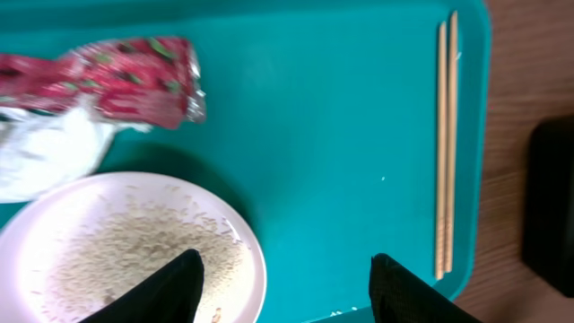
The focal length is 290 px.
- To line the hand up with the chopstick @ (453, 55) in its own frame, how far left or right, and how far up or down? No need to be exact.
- 14 cm right / 5 cm up
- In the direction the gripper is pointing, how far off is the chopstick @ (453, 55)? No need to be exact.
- 18 cm
